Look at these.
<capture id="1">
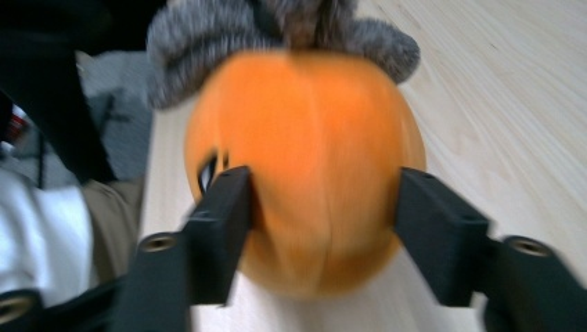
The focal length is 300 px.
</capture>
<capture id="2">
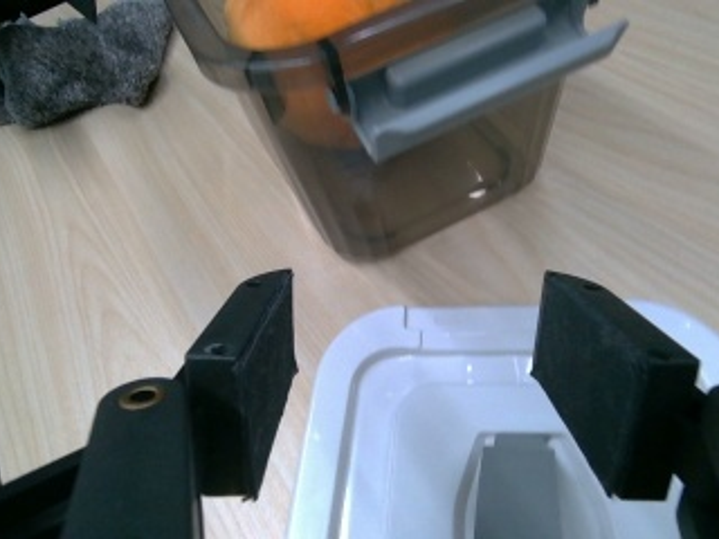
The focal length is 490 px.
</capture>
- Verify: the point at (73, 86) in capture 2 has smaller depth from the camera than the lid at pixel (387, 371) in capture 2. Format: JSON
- {"result": false}
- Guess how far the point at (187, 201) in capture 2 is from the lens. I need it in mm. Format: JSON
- {"result_mm": 310}
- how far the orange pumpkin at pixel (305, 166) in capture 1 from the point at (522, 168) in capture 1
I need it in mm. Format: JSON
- {"result_mm": 207}
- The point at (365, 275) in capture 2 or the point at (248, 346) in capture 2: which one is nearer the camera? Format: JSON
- {"result": "point at (248, 346) in capture 2"}
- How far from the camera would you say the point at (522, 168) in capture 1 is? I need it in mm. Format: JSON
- {"result_mm": 218}
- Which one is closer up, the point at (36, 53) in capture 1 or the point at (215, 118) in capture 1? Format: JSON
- {"result": "point at (215, 118) in capture 1"}
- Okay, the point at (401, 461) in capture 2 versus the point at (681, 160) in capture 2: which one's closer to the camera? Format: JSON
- {"result": "point at (401, 461) in capture 2"}
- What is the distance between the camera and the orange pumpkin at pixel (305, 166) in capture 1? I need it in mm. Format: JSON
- {"result_mm": 90}
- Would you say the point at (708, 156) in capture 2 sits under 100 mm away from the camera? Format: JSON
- {"result": false}
